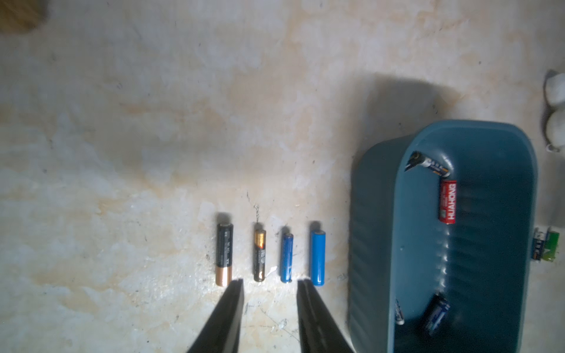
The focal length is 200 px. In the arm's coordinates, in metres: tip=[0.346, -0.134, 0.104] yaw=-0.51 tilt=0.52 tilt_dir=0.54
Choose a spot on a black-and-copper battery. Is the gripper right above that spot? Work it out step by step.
Black-and-copper battery: at (224, 245)
Going straight down, the gripper lands at: (249, 233)
Error right in the image ~ -0.023 m
Error up in the image ~ -0.005 m
Image right, in the arm's axes = (cos(yaw), sin(yaw)) = (cos(-0.51), sin(-0.51)) = (0.873, -0.488)
Image up, in the arm's axes = (-sin(yaw), cos(yaw)) = (0.488, 0.873)
Move = error right * image right + error up * image up = -0.023 * (0.873, -0.488) + (-0.005) * (0.488, 0.873) = (-0.023, 0.007) m
New position = tip + move = (0.346, -0.134) + (-0.023, 0.007) = (0.323, -0.127) m
Distance to move = sqrt((-0.023)**2 + 0.007**2) = 0.024 m
Lined up (within 0.02 m)? 0.024 >= 0.02, so no
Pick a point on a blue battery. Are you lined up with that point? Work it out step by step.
Blue battery: at (318, 236)
Going straight down, the gripper lands at: (249, 233)
Error right in the image ~ 0.063 m
Error up in the image ~ -0.005 m
Image right, in the arm's axes = (cos(yaw), sin(yaw)) = (cos(-0.51), sin(-0.51)) = (0.873, -0.488)
Image up, in the arm's axes = (-sin(yaw), cos(yaw)) = (0.488, 0.873)
Move = error right * image right + error up * image up = 0.063 * (0.873, -0.488) + (-0.005) * (0.488, 0.873) = (0.053, -0.035) m
New position = tip + move = (0.346, -0.134) + (0.053, -0.035) = (0.399, -0.169) m
Distance to move = sqrt(0.053**2 + (-0.035)**2) = 0.064 m
Lined up (within 0.02 m)? 0.064 >= 0.02, so no
